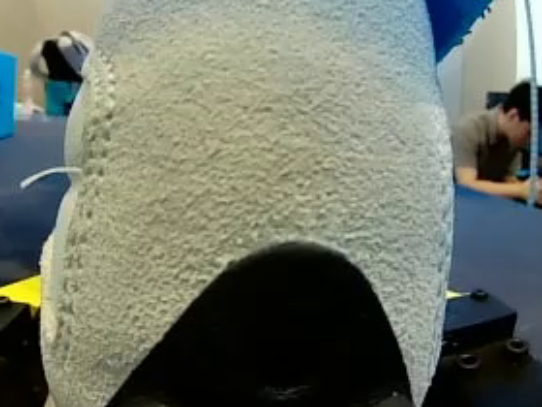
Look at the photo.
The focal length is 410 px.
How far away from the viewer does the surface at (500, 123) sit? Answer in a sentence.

Along the camera's viewing axis, the surface at (500, 123) is 158.0 centimetres out.

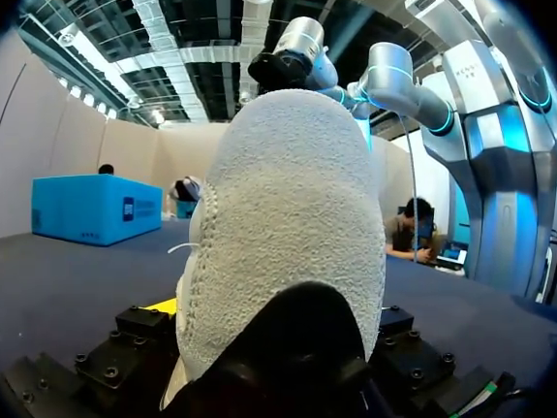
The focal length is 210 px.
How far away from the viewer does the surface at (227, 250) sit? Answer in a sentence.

Along the camera's viewing axis, the surface at (227, 250) is 6.1 centimetres out.

